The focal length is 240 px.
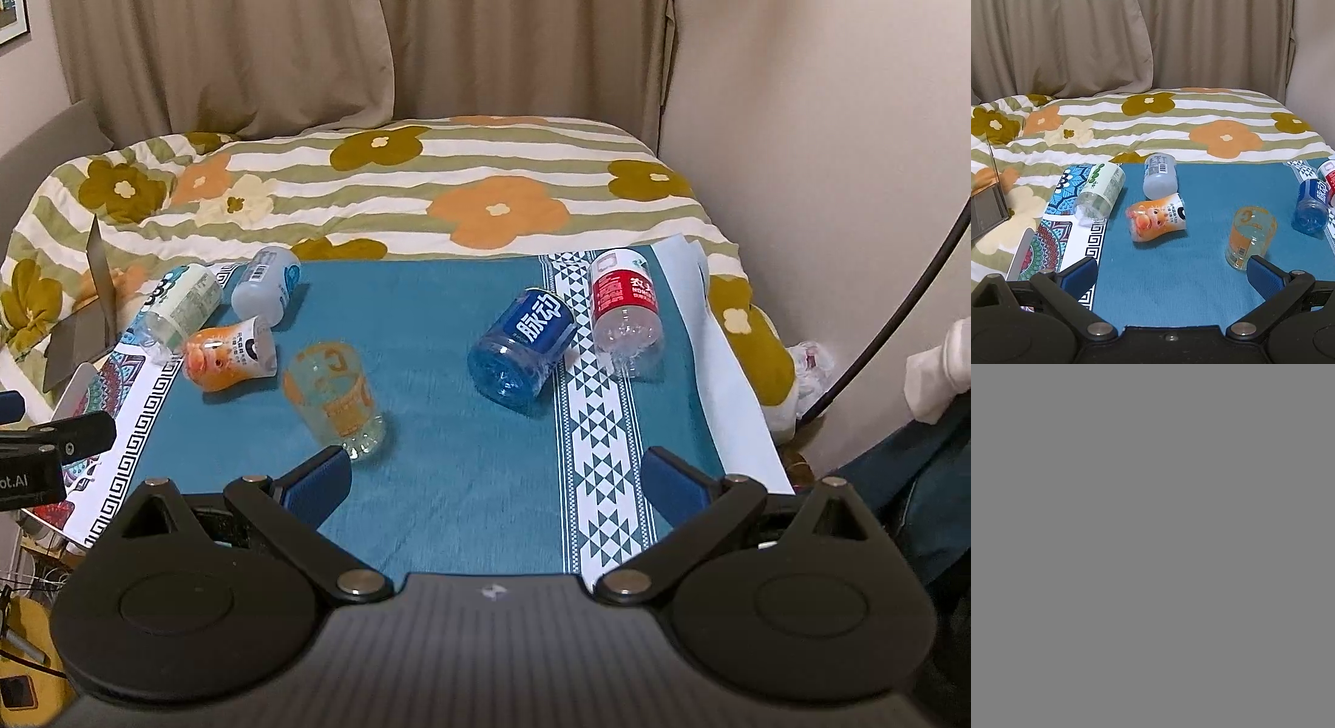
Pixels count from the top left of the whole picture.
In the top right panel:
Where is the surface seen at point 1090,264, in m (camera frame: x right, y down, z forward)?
(-0.036, 0.046, 0.129)

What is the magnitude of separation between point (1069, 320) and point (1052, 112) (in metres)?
1.340

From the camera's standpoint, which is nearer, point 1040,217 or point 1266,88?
point 1040,217

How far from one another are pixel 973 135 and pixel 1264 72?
1.760 metres

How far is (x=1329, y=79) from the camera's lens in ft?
3.038

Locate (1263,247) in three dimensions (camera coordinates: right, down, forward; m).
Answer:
(0.141, 0.082, 0.280)

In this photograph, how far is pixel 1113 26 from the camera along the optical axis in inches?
45.73

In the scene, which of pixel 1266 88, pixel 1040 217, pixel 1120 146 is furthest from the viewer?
pixel 1266 88

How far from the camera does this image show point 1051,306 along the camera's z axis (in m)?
0.070

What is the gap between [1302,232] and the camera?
0.359 meters

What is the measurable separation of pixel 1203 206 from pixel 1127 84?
1.199 meters

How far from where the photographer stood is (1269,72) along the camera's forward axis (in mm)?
1386

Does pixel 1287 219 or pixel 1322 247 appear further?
pixel 1287 219

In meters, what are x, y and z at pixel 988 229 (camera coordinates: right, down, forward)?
(-0.530, 0.137, 0.639)

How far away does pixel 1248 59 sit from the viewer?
1.358 meters

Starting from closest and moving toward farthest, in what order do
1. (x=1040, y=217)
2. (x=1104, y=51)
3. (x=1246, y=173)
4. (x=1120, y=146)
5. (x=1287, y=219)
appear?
(x=1287, y=219)
(x=1246, y=173)
(x=1040, y=217)
(x=1120, y=146)
(x=1104, y=51)

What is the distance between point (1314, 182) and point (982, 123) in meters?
1.370

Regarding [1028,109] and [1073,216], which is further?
[1028,109]

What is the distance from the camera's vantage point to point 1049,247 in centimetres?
37.7

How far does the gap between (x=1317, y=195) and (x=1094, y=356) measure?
1.367 feet

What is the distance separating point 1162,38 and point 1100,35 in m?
0.366

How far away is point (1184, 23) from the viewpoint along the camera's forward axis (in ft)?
4.032

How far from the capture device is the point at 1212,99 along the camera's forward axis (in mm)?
1192
